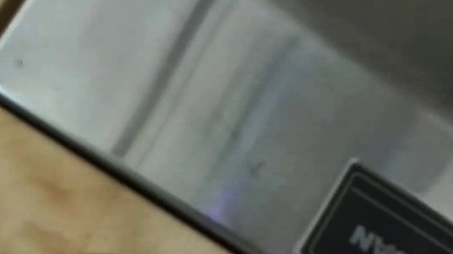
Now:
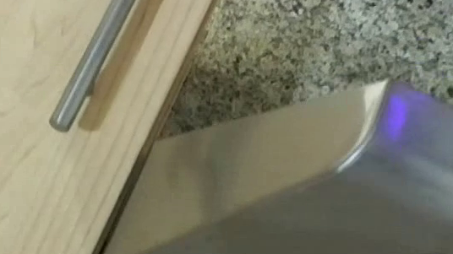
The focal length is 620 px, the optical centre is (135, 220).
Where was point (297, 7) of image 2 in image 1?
out of view
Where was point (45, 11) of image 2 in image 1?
out of view
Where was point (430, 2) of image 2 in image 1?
out of view
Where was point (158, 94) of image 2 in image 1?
out of view
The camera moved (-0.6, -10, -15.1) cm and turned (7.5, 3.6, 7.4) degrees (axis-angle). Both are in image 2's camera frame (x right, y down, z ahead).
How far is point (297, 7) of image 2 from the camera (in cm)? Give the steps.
Same point in image 1: out of view, so can't triangulate
Estimated depth ≈ 75.9 cm
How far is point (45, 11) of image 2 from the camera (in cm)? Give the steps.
Same point in image 1: out of view, so can't triangulate
Estimated depth ≈ 36.3 cm
